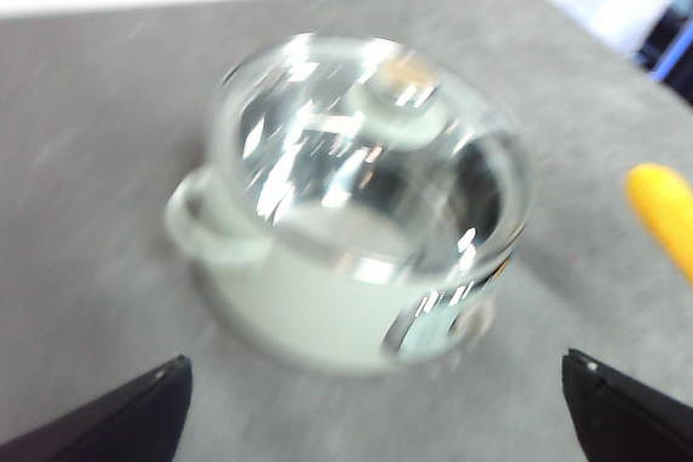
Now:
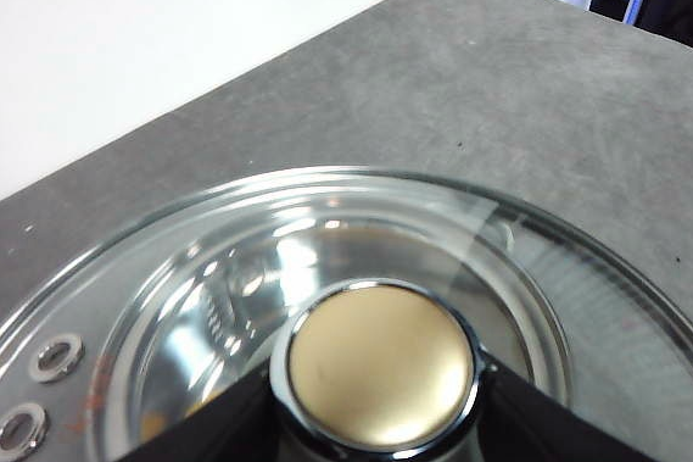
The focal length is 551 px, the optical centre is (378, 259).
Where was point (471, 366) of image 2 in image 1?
moved
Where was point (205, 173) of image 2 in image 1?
hidden
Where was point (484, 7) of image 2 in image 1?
[539, 19]
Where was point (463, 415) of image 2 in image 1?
moved
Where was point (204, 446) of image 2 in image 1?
on the gripper
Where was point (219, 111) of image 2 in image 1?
[305, 9]
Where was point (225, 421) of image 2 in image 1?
on the gripper
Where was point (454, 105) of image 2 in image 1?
[493, 76]
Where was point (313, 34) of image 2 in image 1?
out of view
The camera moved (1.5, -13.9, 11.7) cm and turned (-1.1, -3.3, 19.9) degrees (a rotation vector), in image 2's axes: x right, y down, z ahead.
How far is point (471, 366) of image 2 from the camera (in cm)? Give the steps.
Same point in image 1: it moved, so can't triangulate
Depth ≈ 11.1 cm
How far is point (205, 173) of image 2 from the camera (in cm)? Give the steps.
Same point in image 1: hidden, so can't triangulate
Depth ≈ 57.9 cm
